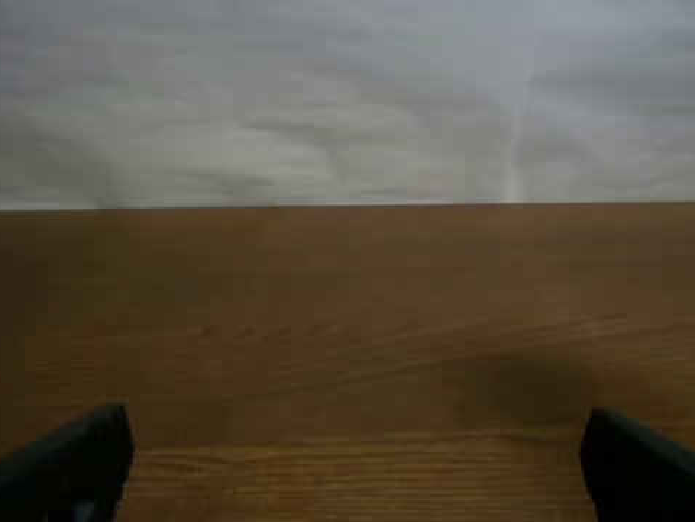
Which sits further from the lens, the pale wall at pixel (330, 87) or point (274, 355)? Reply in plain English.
It would be the pale wall at pixel (330, 87).
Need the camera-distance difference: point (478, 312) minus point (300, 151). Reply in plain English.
Just about -18.3 centimetres.
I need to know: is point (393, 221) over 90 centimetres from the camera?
No.
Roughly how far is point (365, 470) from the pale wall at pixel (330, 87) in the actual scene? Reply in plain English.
Around 45.2 centimetres.
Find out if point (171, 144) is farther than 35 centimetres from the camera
Yes.
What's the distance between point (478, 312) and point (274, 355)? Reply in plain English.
That's roughly 19.1 centimetres.
